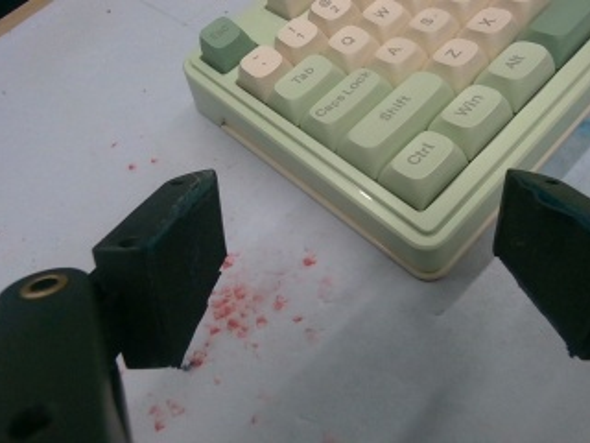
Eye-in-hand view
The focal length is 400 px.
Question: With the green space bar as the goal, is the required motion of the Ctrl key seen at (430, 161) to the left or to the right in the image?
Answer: right

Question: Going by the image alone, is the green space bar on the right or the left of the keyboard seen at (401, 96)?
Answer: right

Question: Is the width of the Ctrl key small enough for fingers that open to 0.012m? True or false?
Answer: False

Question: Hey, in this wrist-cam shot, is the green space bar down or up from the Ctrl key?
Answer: up

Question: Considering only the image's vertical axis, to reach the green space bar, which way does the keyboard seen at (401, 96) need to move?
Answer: up

